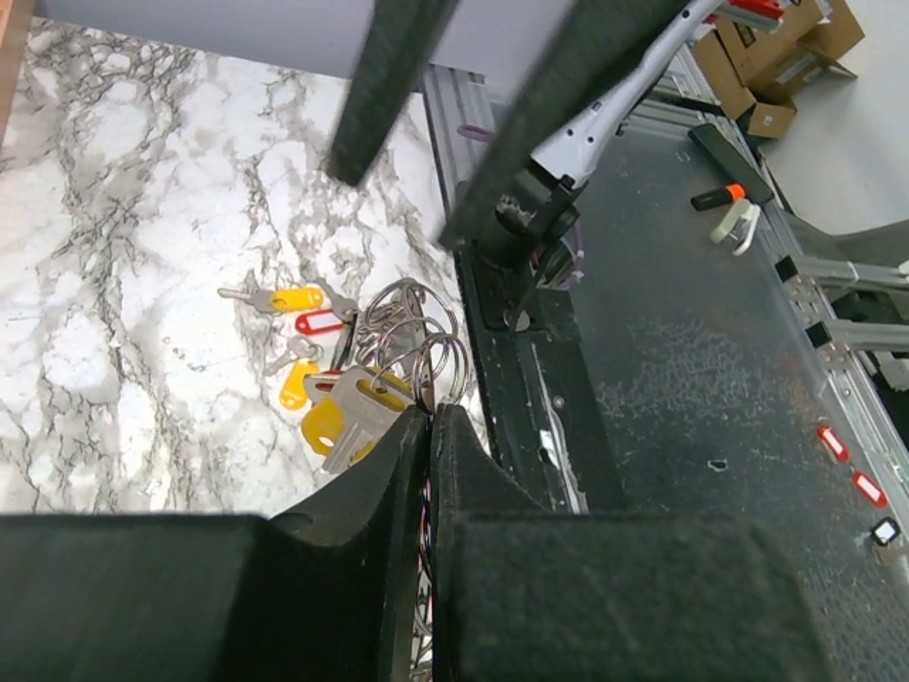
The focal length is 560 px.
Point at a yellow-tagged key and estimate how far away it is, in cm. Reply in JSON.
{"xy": [286, 299], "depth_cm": 51.0}
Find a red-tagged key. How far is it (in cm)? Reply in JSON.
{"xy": [320, 320], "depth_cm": 51.3}
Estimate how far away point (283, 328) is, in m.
0.496
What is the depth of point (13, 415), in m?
0.392
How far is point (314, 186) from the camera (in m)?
0.585
